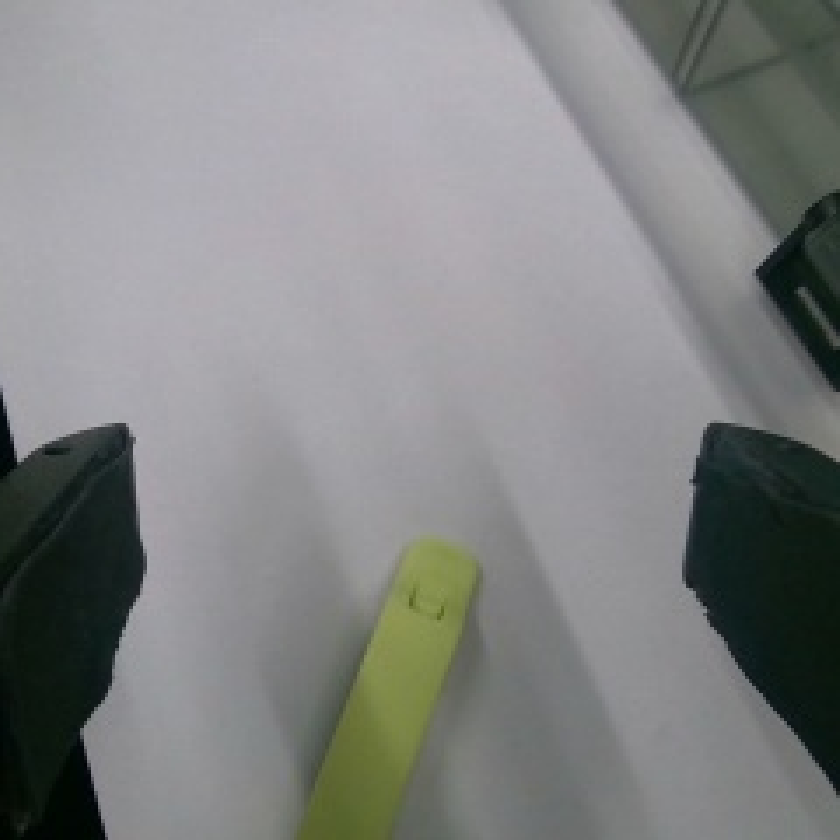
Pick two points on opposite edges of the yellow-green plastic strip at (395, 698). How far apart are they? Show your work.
Real size ~ 1.3 cm
Endpoints: (353, 683), (432, 711)
Apparent size = sqrt((432 - 353)**2 + (711 - 683)**2) = 84 px
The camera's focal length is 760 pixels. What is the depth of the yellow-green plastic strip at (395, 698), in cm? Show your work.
Distance from the camera = focal length * real size / apparent size = 760 * 1.3 / 84 = 11.8 cm
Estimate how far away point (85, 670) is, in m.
0.077
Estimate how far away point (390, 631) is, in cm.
12.0
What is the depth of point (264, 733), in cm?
12.7
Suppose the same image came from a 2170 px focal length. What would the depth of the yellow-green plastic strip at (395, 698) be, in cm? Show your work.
Distance from the camera = focal length * real size / apparent size = 2170 * 1.3 / 84 = 33.6 cm
